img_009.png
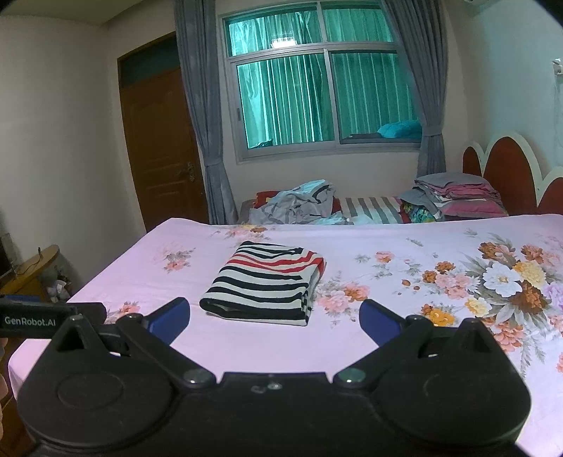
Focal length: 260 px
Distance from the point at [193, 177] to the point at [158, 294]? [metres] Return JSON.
{"estimate_m": 1.88}
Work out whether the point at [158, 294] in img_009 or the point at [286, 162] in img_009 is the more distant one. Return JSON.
{"estimate": "point at [286, 162] in img_009"}
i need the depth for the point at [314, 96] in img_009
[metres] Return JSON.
{"estimate_m": 2.02}
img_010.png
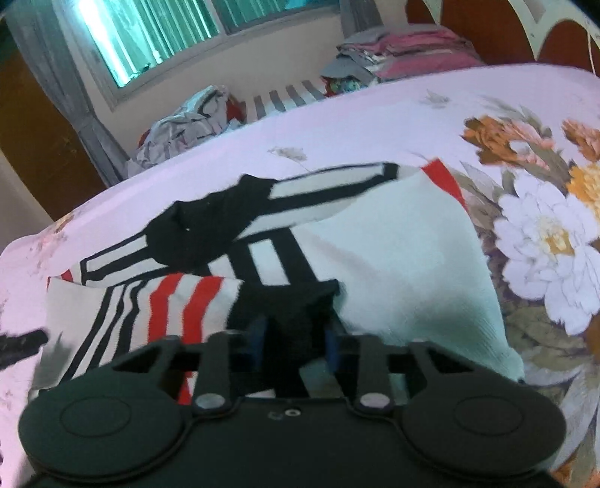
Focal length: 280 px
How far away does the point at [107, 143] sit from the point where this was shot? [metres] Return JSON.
{"estimate_m": 1.47}
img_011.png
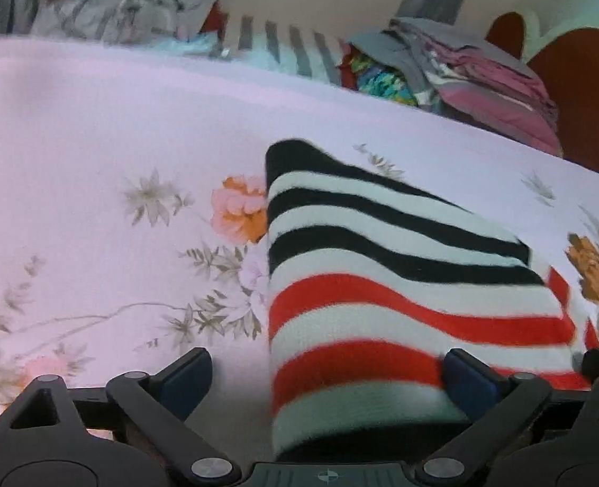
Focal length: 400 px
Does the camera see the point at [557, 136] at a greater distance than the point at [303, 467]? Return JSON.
{"estimate": true}
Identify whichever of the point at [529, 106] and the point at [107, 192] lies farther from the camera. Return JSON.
{"estimate": "point at [529, 106]"}
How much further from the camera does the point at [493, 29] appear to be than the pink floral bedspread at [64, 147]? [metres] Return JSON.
{"estimate_m": 1.27}
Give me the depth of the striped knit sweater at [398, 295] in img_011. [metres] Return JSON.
{"estimate_m": 0.17}
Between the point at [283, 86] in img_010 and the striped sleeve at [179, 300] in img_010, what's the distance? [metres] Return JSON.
{"estimate_m": 1.69}
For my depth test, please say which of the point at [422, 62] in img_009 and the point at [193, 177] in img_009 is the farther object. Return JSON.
{"estimate": "point at [193, 177] in img_009"}
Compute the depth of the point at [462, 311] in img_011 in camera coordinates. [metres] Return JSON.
{"estimate_m": 0.18}
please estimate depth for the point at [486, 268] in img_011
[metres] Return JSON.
{"estimate_m": 0.21}
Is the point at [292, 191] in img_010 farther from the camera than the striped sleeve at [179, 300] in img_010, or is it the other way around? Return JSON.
{"estimate": "point at [292, 191] in img_010"}
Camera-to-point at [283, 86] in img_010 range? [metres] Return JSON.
{"estimate_m": 1.50}
